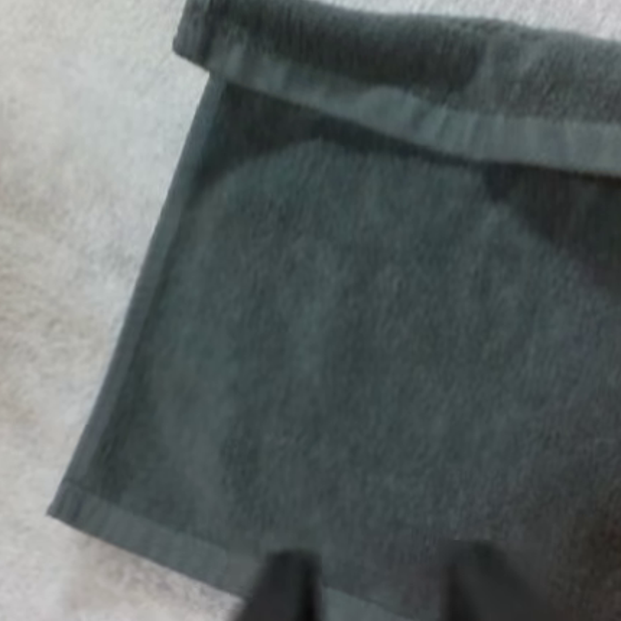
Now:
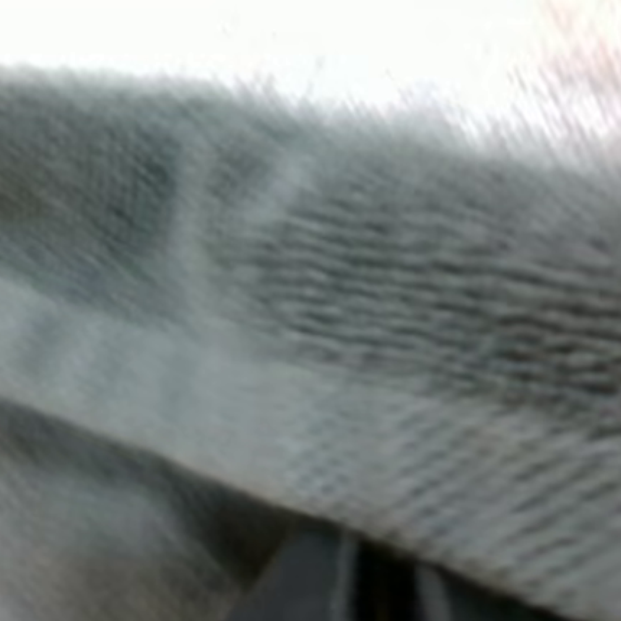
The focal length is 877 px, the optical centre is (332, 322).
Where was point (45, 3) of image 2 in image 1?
out of view
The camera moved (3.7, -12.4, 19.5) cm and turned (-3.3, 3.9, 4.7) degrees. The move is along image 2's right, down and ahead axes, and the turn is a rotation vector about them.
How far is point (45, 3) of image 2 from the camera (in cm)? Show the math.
Same point in image 1: out of view, so can't triangulate
Estimated depth ~ 16.2 cm
